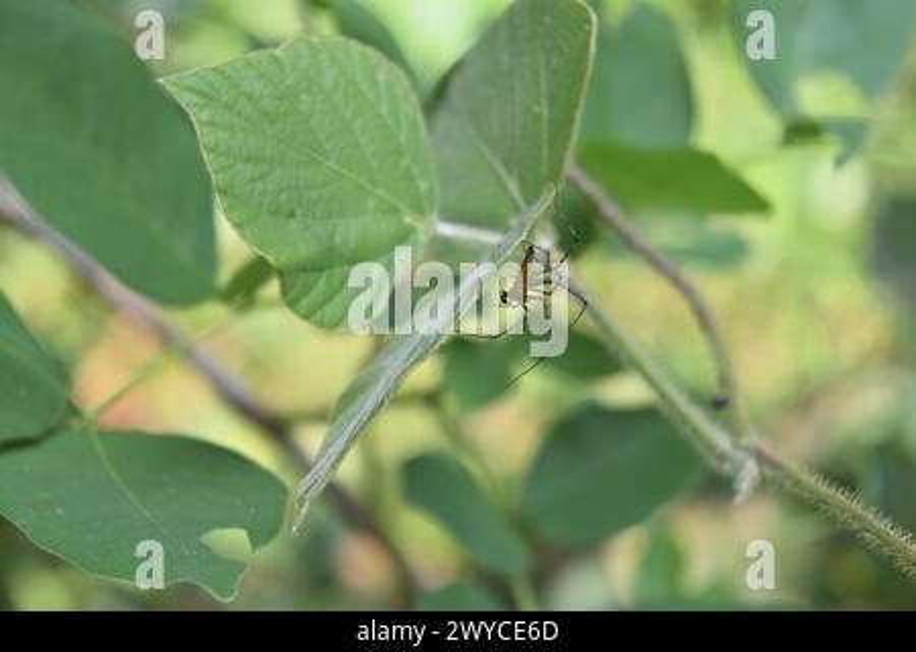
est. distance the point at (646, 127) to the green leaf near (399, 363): 166 mm
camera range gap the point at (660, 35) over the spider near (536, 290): 119 mm
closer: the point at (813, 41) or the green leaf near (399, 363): The green leaf near (399, 363)
